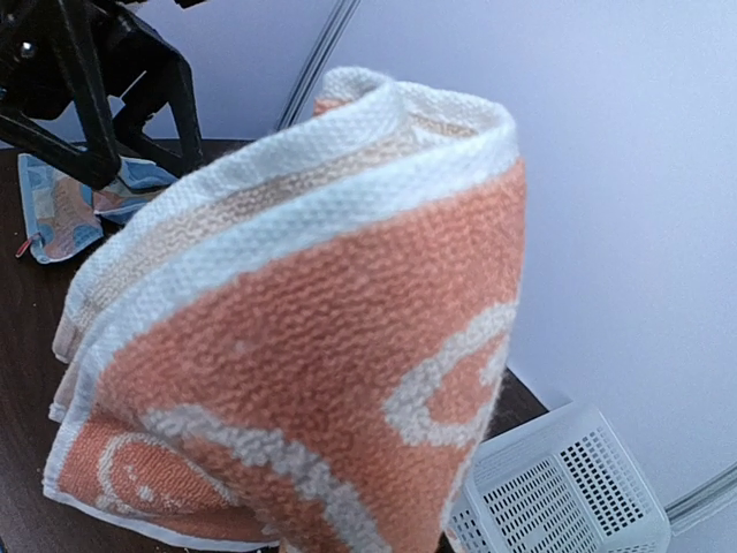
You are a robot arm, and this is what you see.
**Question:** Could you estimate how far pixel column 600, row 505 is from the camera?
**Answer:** 451 mm.

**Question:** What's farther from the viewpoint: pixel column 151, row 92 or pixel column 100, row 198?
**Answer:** Pixel column 100, row 198.

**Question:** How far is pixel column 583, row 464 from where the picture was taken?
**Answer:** 490 mm.

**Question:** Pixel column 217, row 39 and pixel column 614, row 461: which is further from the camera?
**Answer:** Pixel column 217, row 39.

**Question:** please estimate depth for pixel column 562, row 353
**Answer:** 618 mm.

